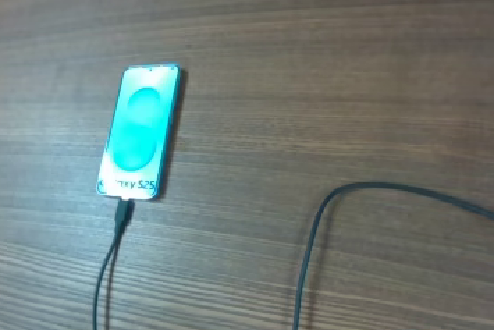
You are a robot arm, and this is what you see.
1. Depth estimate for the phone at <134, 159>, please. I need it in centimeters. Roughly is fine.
46 centimeters.
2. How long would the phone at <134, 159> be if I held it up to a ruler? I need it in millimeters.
145 millimeters.
